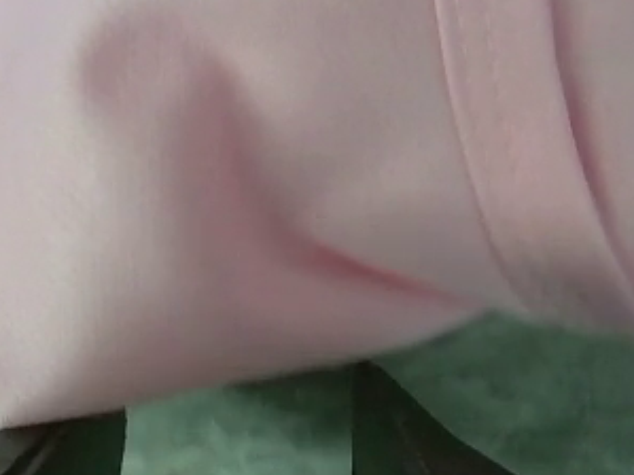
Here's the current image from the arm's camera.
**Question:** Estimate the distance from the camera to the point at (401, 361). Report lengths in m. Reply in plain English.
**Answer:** The point at (401, 361) has a depth from the camera of 0.15 m.

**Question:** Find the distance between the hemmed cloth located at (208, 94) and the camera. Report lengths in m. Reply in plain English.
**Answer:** Measured from the camera, the hemmed cloth located at (208, 94) is 0.11 m away.

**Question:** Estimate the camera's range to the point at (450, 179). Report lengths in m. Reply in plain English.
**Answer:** The distance from the camera to the point at (450, 179) comes out to 0.11 m.

